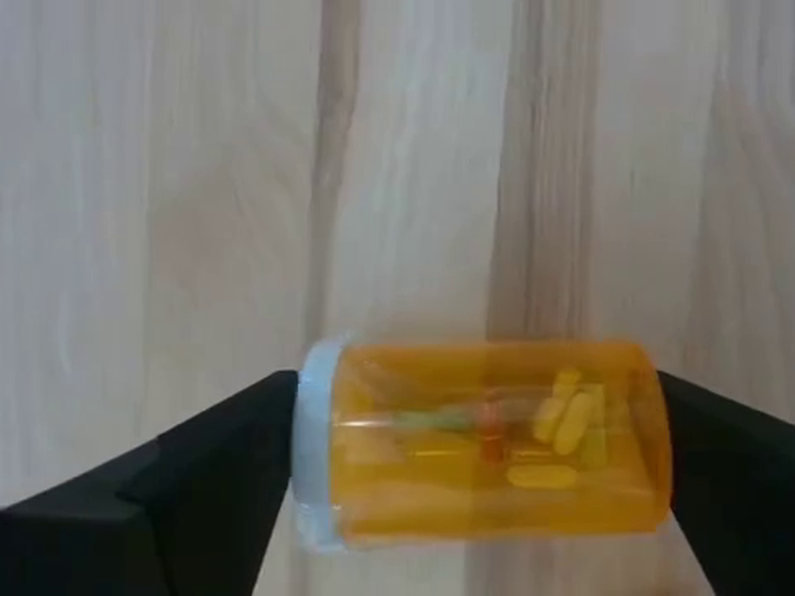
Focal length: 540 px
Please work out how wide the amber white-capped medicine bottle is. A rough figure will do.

~0.04 m

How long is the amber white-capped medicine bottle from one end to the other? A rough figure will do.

~0.07 m

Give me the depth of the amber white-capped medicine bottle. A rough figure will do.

~0.10 m

